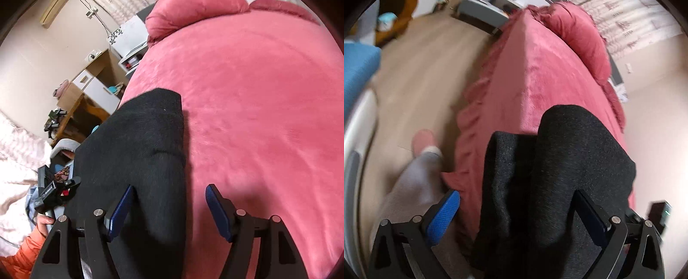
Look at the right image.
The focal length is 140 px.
### How far is the wooden floor at pixel (417,84) from me, looking through this camera?
51.8 cm.

### How far is the large black woolly garment at pixel (561,172) from me, looking through this camera?
9.5 cm.

### How far is the point at (458,184) from me, looking through this camera?
25.1 cm.

### How far is the point at (507,172) from me, looking through this camera?
9.9 cm.

### How far is the point at (512,78) from me, looking through this camera?
25.0 cm.

### How far is the point at (410,160) from me, looking through this camera?
41.5 cm.

### please estimate depth for the point at (502,86)
Approximately 26.6 cm.

### Would you say the point at (482,105) or the point at (505,150) is farther from the camera?
The farther one is the point at (482,105).

